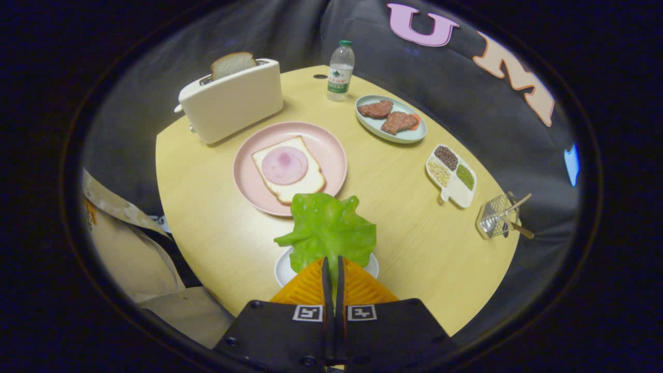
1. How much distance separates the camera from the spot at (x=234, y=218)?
24.8 centimetres
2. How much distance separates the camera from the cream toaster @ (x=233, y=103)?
24.3 centimetres
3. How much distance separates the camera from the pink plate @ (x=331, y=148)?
31.6 centimetres
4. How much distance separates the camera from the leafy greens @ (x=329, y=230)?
15.3 centimetres
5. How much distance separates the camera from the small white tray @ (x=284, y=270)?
22.4 centimetres
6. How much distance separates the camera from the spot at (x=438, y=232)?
29.6 centimetres
